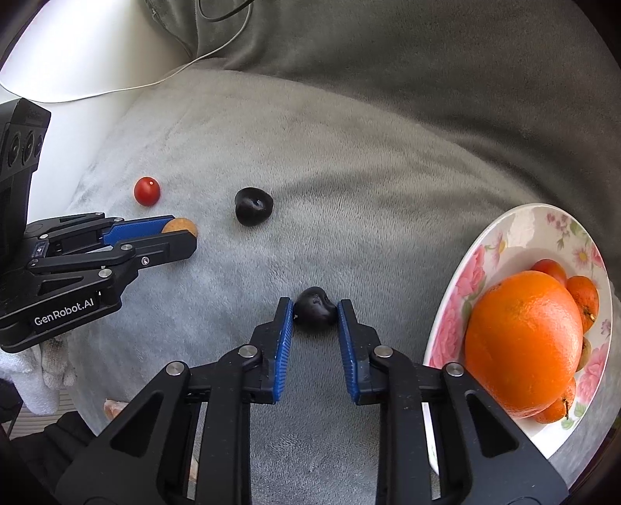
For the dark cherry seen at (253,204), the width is 2.3 cm.
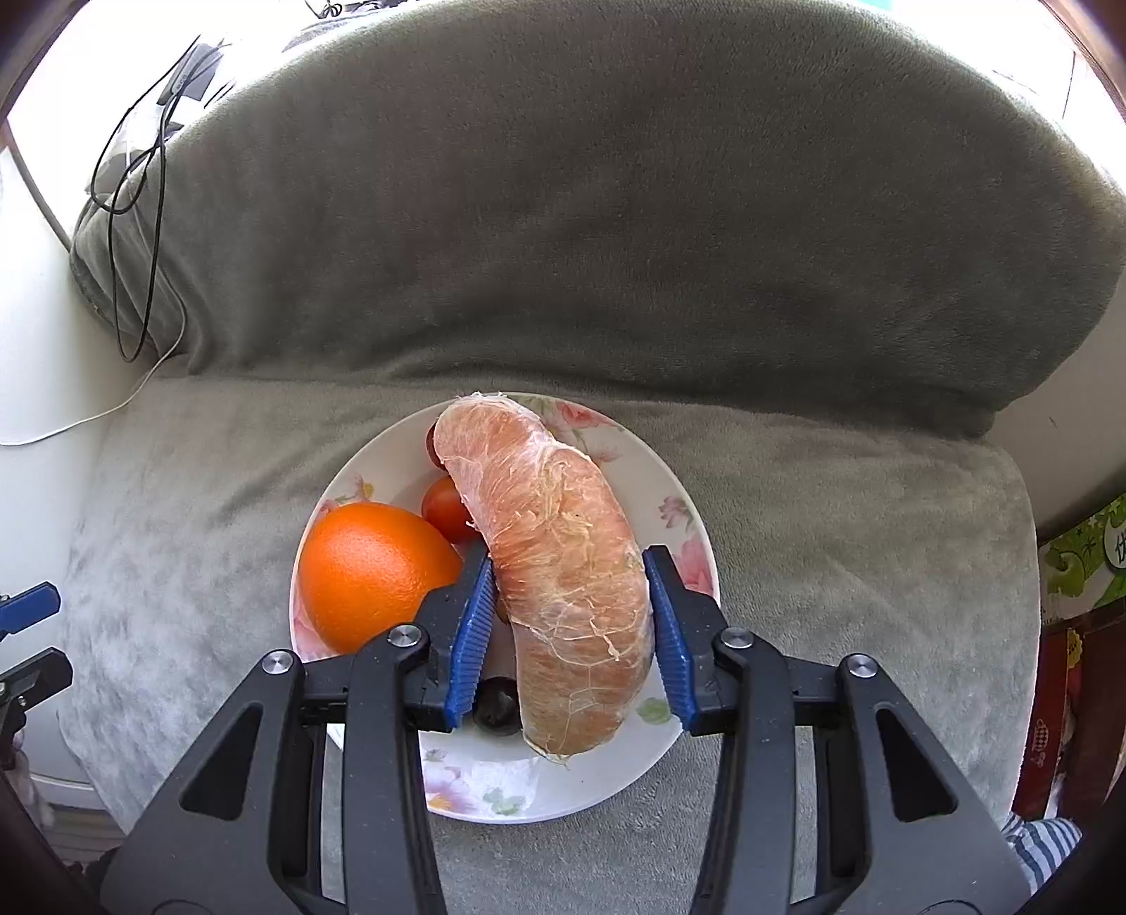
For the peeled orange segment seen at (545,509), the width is 3.6 cm.
